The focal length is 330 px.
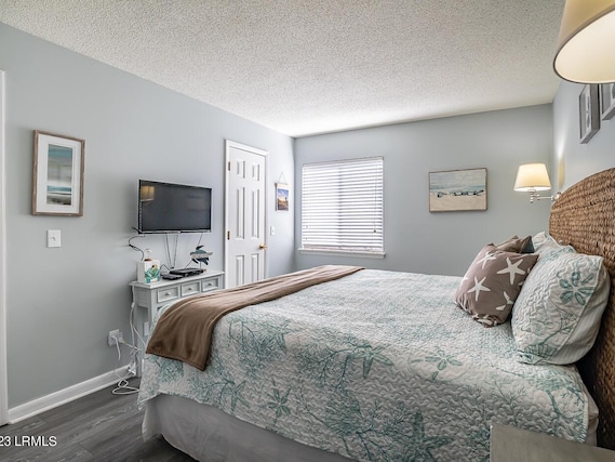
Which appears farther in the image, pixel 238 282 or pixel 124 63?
pixel 238 282

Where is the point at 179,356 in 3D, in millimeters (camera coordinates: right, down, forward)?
(-647, 638, 1715)

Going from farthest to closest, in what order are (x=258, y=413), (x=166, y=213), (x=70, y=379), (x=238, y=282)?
(x=238, y=282) → (x=166, y=213) → (x=70, y=379) → (x=258, y=413)

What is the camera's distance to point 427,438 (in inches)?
43.9

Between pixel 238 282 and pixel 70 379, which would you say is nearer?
pixel 70 379

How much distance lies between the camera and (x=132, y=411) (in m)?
2.34

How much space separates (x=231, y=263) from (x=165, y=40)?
2410mm

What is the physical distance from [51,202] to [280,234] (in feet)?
9.42

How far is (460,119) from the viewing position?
4011 mm

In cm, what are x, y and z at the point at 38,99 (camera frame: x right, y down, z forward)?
(-190, -93, 241)

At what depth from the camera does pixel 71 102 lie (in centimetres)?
259

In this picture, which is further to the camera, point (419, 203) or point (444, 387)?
point (419, 203)

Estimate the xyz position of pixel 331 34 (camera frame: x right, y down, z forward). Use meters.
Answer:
(0.17, -1.37, 2.32)

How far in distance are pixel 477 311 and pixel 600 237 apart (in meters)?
0.59

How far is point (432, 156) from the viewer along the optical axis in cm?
416

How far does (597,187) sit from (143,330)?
10.4 ft

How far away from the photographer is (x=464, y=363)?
1132 millimetres

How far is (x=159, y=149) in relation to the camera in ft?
10.6

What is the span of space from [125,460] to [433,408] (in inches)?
66.6

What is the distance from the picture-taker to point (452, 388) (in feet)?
3.55

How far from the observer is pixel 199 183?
11.9ft

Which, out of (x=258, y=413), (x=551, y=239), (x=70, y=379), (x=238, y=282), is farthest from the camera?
(x=238, y=282)

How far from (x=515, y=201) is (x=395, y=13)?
2663mm
